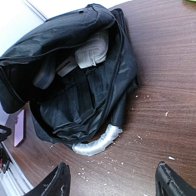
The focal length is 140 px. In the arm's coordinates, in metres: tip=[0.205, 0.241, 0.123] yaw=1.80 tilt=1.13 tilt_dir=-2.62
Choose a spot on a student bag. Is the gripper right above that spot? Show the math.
Student bag: at (74, 99)
Going straight down, the gripper lands at: (155, 174)
Error right in the picture ~ -0.158 m
Error up in the picture ~ 0.175 m
Picture right, in the arm's axes = (cos(yaw), sin(yaw)) = (cos(1.80), sin(1.80)) = (-0.227, 0.974)
Picture up, in the arm's axes = (-sin(yaw), cos(yaw)) = (-0.974, -0.227)
Move = error right * picture right + error up * picture up = -0.158 * (-0.227, 0.974) + 0.175 * (-0.974, -0.227) = (-0.135, -0.194) m
Goal = tip + move = (0.205, 0.241) + (-0.135, -0.194) = (0.070, 0.047) m
Length of the move = sqrt((-0.135)**2 + (-0.194)**2) = 0.236 m
Lined up (within 0.02 m)? 0.236 >= 0.02, so no
